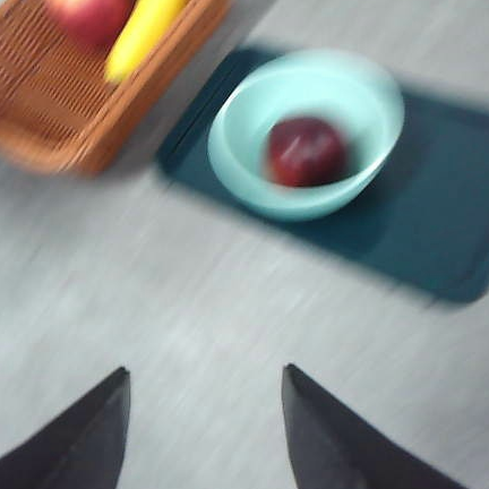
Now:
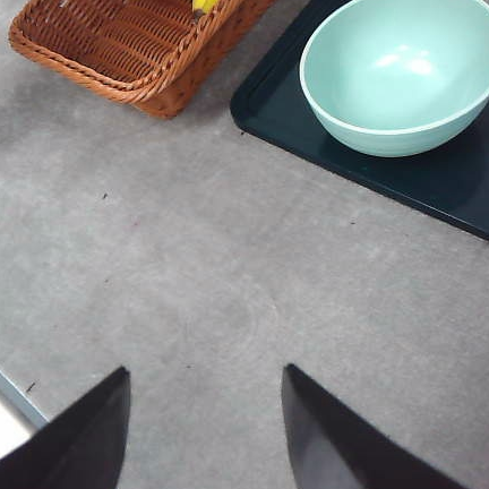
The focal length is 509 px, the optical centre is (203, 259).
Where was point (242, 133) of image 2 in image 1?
[167, 187]
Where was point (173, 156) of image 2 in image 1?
[104, 211]
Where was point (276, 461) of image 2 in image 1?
out of view
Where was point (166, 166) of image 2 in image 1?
[97, 222]
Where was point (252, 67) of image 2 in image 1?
[174, 124]
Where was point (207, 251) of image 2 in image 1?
[142, 304]
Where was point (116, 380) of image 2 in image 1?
on the gripper
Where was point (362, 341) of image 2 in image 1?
hidden
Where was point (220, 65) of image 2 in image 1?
[143, 121]
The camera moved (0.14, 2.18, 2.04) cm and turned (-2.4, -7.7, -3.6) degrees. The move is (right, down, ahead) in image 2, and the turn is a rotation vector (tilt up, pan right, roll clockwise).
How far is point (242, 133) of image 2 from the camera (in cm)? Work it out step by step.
Same point in image 1: (167, 187)
Lens distortion: small
With the camera's turn undone = (167, 187) rotated by (2.4, 7.7, 3.6) degrees = (241, 165)
Disparity in y = 165 - 133 = 32 px
Pixels from centre = 165 - 259 = -94 px
Depth = (focal length × move down - pixels from centre × move ahead) / disparity = (509 × 2.18 - (-94) × 2.04) / 32 = (1109.62 - (-191.76)) / 32 = 1301.38 / 32 = 40.7 cm
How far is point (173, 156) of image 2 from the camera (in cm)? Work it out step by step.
Same point in image 1: (104, 211)
Lens distortion: small
With the camera's turn undone = (104, 211) rotated by (2.4, 7.7, 3.6) degrees = (177, 186)
Disparity in y = 186 - 156 = 30 px
Pixels from centre = 186 - 259 = -73 px
Depth = (focal length × move down - pixels from centre × move ahead) / disparity = (509 × 2.18 - (-73) × 2.04) / 30 = (1109.62 - (-148.92)) / 30 = 1258.54 / 30 = 42.0 cm
